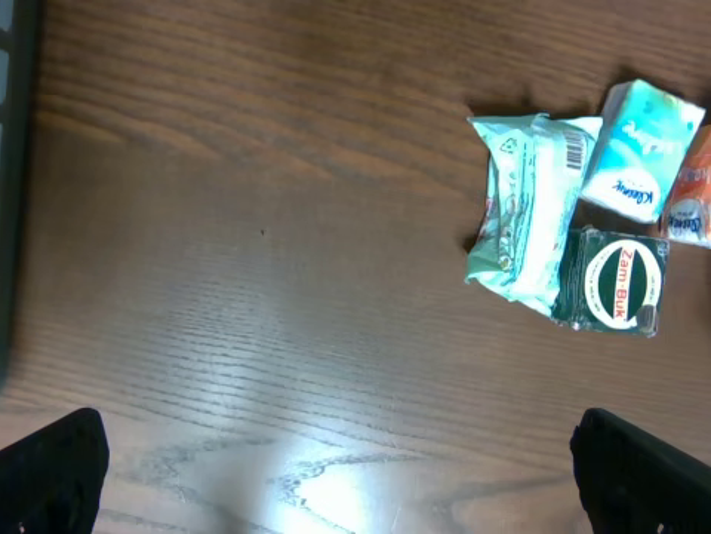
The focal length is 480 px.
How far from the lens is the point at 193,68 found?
0.957ft

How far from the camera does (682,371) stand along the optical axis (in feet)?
1.157

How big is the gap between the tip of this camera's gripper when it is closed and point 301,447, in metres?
0.258

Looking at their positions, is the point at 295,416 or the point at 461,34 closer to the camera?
the point at 461,34

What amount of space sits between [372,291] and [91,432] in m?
0.241

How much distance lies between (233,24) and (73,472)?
0.278 m

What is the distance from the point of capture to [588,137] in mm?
298

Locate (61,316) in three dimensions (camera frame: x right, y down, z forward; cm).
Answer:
(-19.3, 3.3, 30.5)

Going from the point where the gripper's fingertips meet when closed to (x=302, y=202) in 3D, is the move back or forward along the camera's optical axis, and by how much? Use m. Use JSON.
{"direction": "forward", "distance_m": 0.215}

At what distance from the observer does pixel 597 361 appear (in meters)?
0.346

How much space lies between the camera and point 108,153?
294mm

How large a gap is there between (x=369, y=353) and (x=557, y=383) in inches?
5.37

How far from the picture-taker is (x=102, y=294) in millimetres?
306

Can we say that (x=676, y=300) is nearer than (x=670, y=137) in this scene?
No

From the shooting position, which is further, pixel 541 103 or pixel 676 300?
pixel 676 300

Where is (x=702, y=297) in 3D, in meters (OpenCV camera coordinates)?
(0.244, 0.021, 0.346)

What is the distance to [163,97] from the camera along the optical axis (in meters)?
0.292

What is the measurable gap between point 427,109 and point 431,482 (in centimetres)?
25.9

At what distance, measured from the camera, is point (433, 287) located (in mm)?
326

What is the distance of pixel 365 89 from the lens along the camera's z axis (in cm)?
30.4

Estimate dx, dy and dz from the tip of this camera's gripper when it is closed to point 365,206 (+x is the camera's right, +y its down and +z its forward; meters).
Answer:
(0.011, -0.073, 0.219)

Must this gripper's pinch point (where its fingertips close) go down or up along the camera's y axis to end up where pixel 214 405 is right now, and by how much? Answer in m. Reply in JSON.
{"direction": "down", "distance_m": 0.060}

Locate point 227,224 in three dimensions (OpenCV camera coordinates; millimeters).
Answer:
(-83, -27, 307)

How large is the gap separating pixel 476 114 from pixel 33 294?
309 millimetres

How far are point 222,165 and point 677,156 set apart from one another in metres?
0.279
